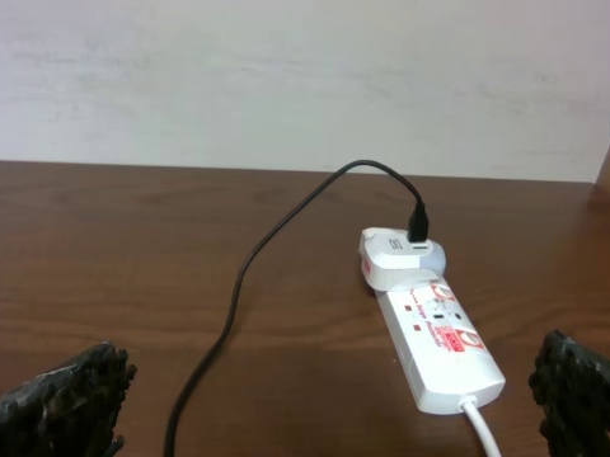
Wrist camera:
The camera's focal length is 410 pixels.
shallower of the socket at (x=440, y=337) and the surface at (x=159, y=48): The socket at (x=440, y=337).
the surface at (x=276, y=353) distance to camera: 319mm.
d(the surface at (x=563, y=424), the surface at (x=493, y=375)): 221mm.
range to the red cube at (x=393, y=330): Not in view.
